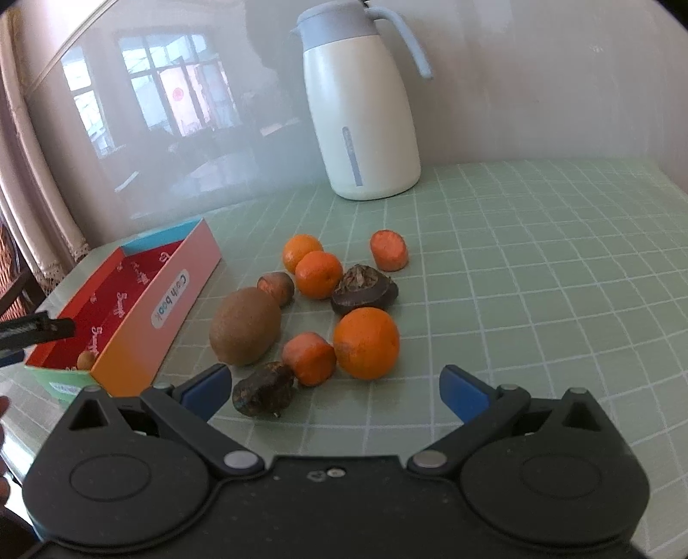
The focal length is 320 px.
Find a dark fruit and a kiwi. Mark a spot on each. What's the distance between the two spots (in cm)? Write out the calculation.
Dark fruit: pixel (364, 286), depth ≈ 22.0 cm
Kiwi: pixel (247, 321), depth ≈ 21.0 cm
Gap across the image ≈ 8.3 cm
Depth gap = 22.0 − 21.0 = 1.0 cm
Straight-line distance = √(gap across the image² + depth gap²) = √(8.3² + 1.0²) = 8.4 cm
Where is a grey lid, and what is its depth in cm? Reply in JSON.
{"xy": [338, 20], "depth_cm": 25.9}
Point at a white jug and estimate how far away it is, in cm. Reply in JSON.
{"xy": [354, 86], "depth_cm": 30.3}
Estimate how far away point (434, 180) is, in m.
0.394
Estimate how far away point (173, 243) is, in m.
0.369
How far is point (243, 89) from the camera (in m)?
0.423
